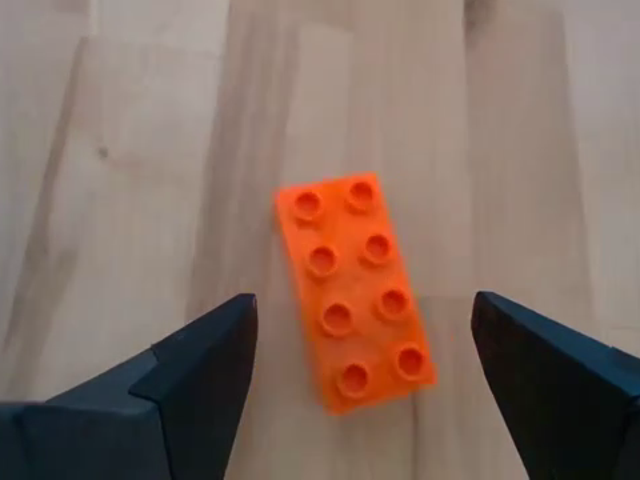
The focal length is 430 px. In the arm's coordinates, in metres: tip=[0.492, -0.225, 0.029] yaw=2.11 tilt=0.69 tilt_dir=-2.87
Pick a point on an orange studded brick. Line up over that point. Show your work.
Orange studded brick: pixel (355, 294)
Where the gripper would land: (364, 320)
Offset right in the picture ~ -0.003 m
Offset up in the picture ~ 0.007 m
Picture right, in the arm's axes = (cos(yaw), sin(yaw)) = (cos(2.11), sin(2.11)) = (-0.513, 0.858)
Picture up, in the arm's axes = (-sin(yaw), cos(yaw)) = (-0.858, -0.513)
Move = offset right * picture right + offset up * picture up = -0.003 * (-0.513, 0.858) + 0.007 * (-0.858, -0.513) = (-0.004, -0.006) m
Target = tip + move = (0.492, -0.225) + (-0.004, -0.006) = (0.488, -0.231) m
Distance to move = sqrt((-0.004)**2 + (-0.006)**2) = 0.007 m
Lined up before moving (within 0.02 m)? 0.007 < 0.02, so yes
